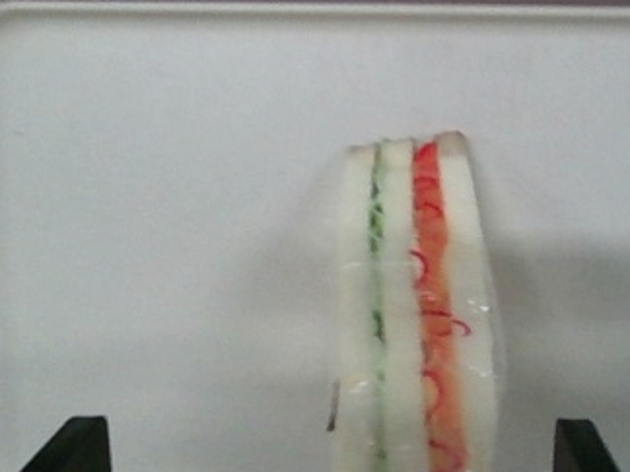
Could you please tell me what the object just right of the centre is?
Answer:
It is a sandwich in clear wrapping, with white bread and green and orange-red filling layers.
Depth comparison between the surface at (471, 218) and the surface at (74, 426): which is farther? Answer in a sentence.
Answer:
I'd go with the surface at (471, 218).
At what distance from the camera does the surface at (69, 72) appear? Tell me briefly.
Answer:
Around 30.7 centimetres.
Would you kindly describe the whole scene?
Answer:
A wrapped sandwich with green and orange-red fillings lies on a plain, pale surface with a raised rim along the top. Two dark gripper tips show at the lower left and lower right corners. The rest of the surface looks empty.
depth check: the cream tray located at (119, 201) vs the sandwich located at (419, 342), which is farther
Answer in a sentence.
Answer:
It would be the cream tray.
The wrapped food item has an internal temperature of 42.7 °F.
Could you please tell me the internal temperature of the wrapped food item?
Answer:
42.7 °F.
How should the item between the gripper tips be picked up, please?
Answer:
Gently, without squashing it.
